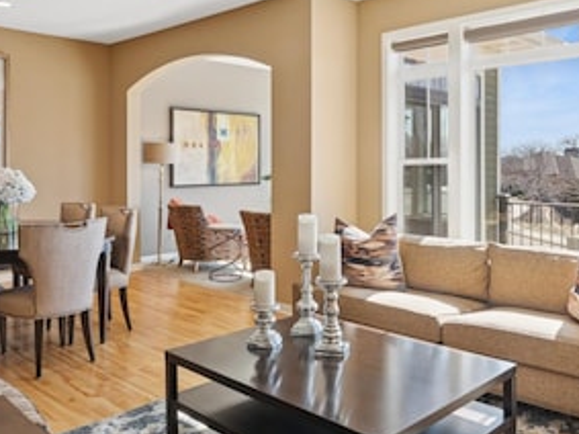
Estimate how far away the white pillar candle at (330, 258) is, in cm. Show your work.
Edge pixels: (330, 232), (331, 283)
Physical size ≈ 21.0 cm
Size in the image = sqrt((331 - 330)^2 + (283 - 232)^2) = 51 px
Focal length ≈ 590 px
Distance from the camera = focal length * physical size / size in the image = 590 * 21.0 / 51 = 242.9 cm
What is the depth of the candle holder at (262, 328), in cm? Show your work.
Edge pixels: (265, 305), (265, 351)
Physical size ≈ 20.6 cm
Size in the image = 351 - 305 = 46 px
Distance from the camera = focal length * physical size / size in the image = 590 * 20.6 / 46 = 264.2 cm
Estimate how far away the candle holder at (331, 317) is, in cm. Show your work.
Edge pixels: (334, 281), (331, 359)
Physical size ≈ 33.6 cm
Size in the image = sqrt((334 - 331)^2 + (359 - 281)^2) = 78 px
Distance from the camera = focal length * physical size / size in the image = 590 * 33.6 / 78 = 254.2 cm
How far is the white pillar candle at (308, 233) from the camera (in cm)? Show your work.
Edge pixels: (307, 213), (307, 258)
Physical size ≈ 18.9 cm
Size in the image = 258 - 213 = 45 px
Distance from the camera = focal length * physical size / size in the image = 590 * 18.9 / 45 = 247.8 cm
